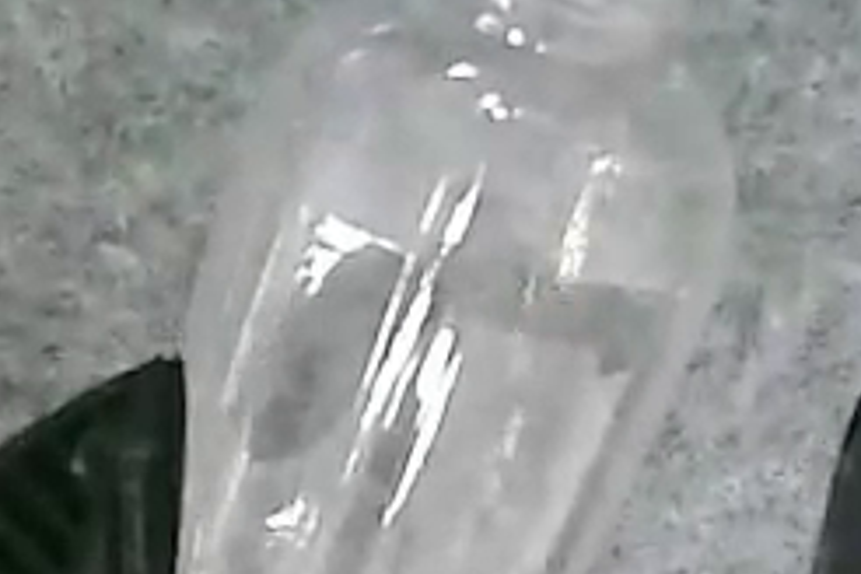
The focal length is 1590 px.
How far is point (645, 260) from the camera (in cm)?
15.8
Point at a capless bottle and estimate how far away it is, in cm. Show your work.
Pixel: (428, 376)
Edges: (190, 298), (621, 484)
Apparent span = sqrt((621 - 190)^2 + (484 - 298)^2) = 469 px
True span: about 5.1 cm
Distance from the camera = focal length * true span / apparent span = 1590 * 5.1 / 469 = 17.3 cm
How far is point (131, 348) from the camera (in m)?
0.17
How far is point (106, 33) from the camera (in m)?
0.15
